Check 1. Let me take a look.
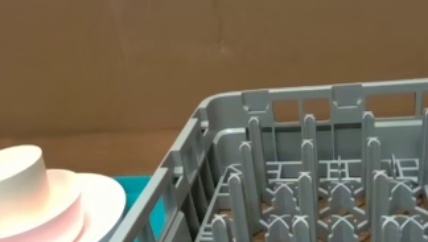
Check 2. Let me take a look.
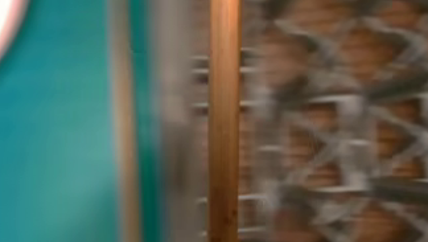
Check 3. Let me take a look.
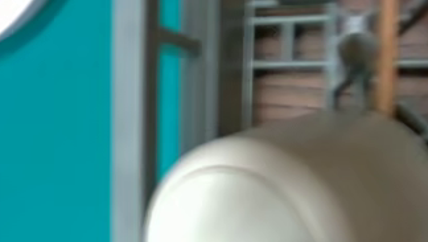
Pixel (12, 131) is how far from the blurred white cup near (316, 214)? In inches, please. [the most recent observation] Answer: 8.5 inches
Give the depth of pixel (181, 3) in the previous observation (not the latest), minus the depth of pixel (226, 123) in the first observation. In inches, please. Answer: -8.4 inches
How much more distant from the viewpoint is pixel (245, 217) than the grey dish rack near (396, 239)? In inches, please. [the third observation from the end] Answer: 4.0 inches
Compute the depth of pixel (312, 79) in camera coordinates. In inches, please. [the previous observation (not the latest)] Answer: 9.9 inches
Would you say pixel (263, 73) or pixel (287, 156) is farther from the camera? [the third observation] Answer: Pixel (263, 73)
